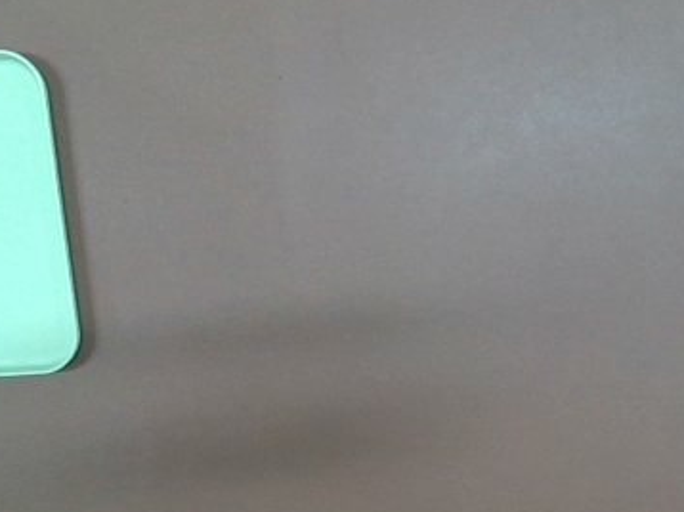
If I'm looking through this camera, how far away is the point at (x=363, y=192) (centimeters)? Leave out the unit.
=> 61.2
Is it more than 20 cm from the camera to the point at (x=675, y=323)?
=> Yes.
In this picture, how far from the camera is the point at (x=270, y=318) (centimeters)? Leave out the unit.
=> 62.8
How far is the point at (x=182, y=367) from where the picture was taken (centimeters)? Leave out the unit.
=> 64.1
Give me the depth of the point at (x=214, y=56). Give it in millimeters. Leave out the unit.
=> 620
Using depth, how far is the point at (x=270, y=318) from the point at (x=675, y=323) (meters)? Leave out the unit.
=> 0.337
